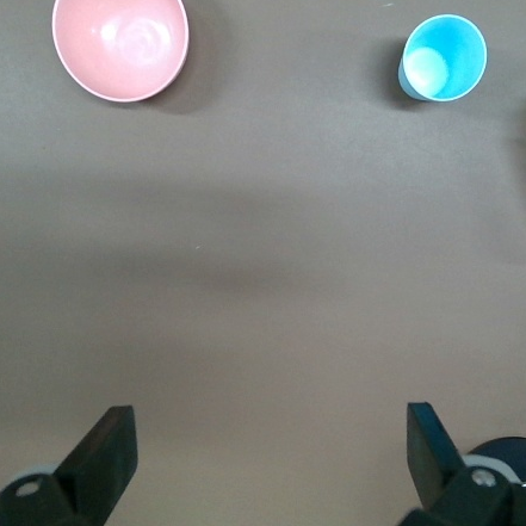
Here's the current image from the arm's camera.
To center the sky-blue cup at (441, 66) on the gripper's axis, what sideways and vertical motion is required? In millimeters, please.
right: 163 millimeters, up: 209 millimeters

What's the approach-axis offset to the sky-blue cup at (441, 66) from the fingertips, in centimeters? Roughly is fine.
about 36 centimeters

